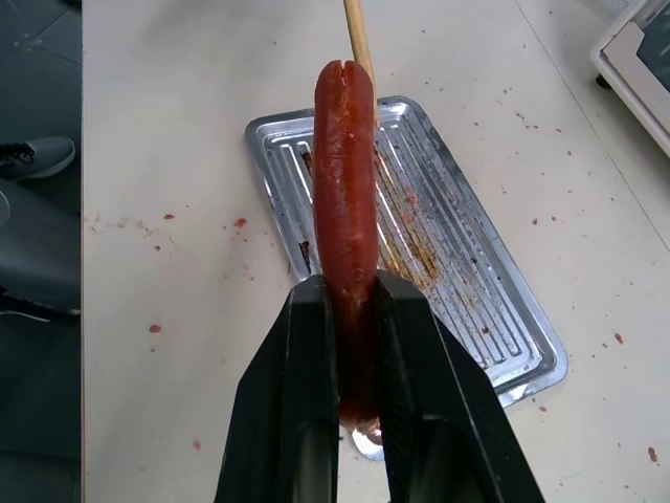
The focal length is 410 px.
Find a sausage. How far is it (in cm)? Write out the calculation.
Location: (342, 170)
Opposite edges: (340, 62), (352, 424)
Apparent size = sqrt((352 - 340)^2 + (424 - 62)^2) = 362 px
Actual size: about 8.6 cm
Distance from the camera = focal length * actual size / apparent size = 410 * 8.6 / 362 = 9.7 cm
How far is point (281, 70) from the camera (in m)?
0.318
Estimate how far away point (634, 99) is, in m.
0.339
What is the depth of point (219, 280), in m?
0.241
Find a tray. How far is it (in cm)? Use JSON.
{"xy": [441, 241], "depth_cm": 27.4}
